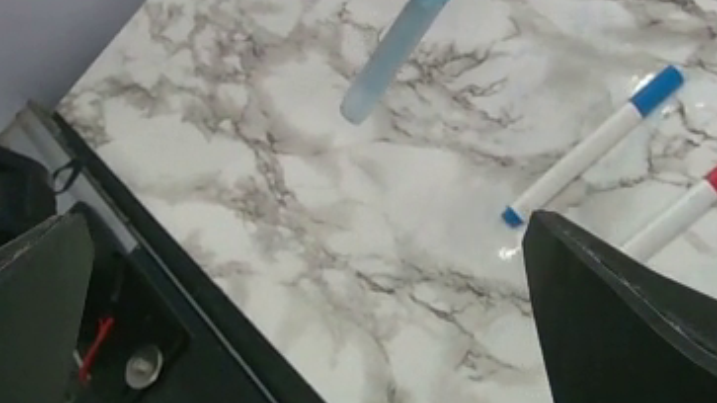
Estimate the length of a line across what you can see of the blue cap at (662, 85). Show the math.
Real span ≈ 3.0 cm
Opposite edges: (636, 109), (679, 71)
Span in the image = √((679 - 636)² + (109 - 71)²) = 57 px
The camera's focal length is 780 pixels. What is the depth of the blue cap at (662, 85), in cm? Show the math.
Distance = focal length × real span / span in the image = 780 × 3.0 / 57 = 41.1 cm
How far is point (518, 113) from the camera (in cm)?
46.5
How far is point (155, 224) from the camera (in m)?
0.590
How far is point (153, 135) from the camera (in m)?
0.647
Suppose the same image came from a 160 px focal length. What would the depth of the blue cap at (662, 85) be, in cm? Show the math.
Distance = focal length × real span / span in the image = 160 × 3.0 / 57 = 8.4 cm
